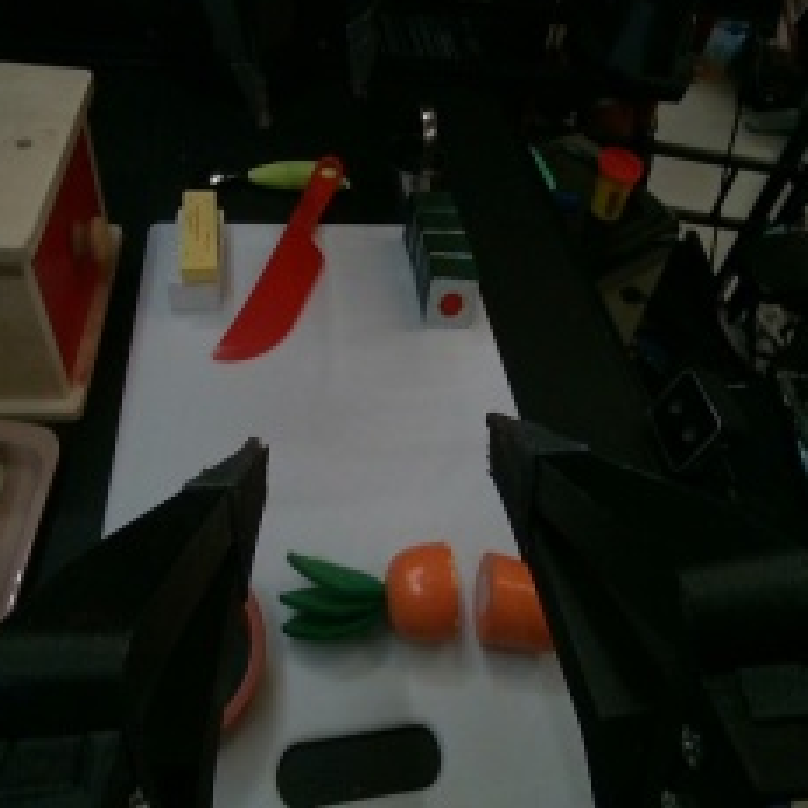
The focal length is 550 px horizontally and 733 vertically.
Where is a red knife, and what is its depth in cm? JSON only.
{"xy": [274, 302], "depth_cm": 42.2}
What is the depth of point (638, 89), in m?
0.689
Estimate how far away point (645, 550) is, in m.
0.080
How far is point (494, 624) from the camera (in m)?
0.280
